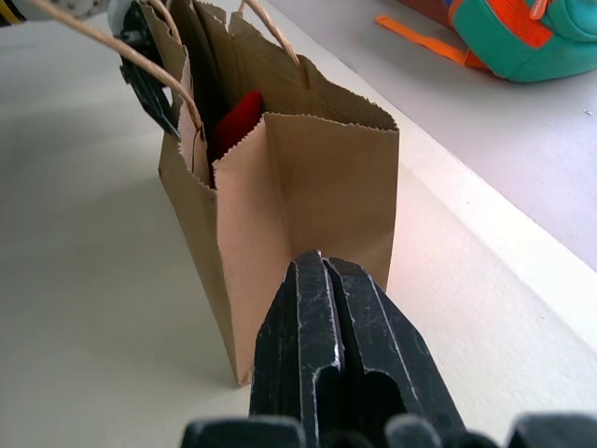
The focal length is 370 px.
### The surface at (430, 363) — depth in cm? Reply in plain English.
The picture puts the surface at (430, 363) at a depth of 6 centimetres.

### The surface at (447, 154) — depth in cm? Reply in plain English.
The picture puts the surface at (447, 154) at a depth of 32 centimetres.

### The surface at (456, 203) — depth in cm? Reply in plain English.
The picture puts the surface at (456, 203) at a depth of 28 centimetres.

